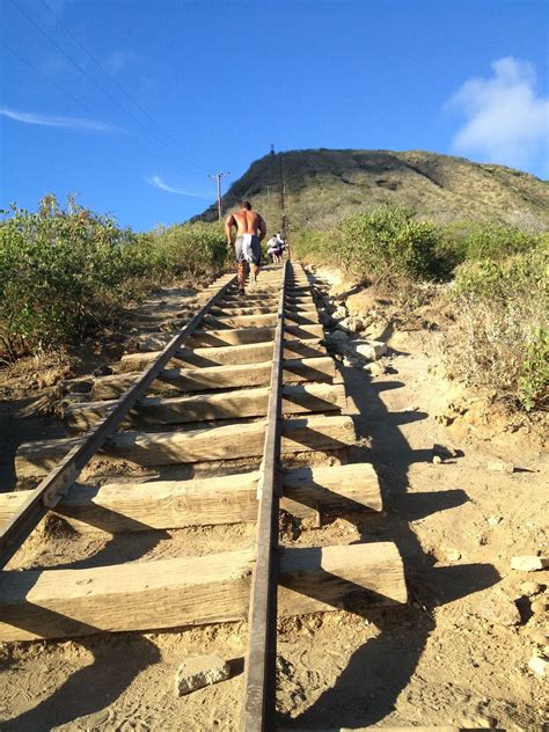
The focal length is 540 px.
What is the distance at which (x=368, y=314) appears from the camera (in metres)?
7.65

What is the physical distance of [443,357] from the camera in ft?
18.7

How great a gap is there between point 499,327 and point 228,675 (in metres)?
3.65

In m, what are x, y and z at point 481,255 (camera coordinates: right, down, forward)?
(3.91, -2.09, 10.30)

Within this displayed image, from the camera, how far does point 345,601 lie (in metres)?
2.15

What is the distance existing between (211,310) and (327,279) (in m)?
5.96

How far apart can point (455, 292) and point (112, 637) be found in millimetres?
5429

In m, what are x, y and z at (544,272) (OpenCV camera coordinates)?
(2.44, -0.84, 4.91)

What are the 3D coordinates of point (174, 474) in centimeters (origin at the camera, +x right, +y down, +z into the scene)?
(-63, 68, 340)

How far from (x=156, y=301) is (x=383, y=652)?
8133mm

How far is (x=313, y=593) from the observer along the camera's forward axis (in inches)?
84.2

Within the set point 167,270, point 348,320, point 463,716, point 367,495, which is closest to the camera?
point 463,716

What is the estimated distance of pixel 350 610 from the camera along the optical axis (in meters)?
2.17

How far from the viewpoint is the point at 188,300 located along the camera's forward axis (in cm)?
933

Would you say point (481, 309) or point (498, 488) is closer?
point (498, 488)

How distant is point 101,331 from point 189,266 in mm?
7175

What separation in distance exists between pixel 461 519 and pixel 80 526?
2.03 m

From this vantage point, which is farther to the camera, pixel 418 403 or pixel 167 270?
pixel 167 270

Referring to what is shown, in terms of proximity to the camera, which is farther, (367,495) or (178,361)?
(178,361)

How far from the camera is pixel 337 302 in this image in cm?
901

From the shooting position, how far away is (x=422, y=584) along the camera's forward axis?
7.86 ft

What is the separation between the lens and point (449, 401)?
15.0ft

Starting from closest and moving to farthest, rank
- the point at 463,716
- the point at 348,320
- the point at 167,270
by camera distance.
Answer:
the point at 463,716, the point at 348,320, the point at 167,270
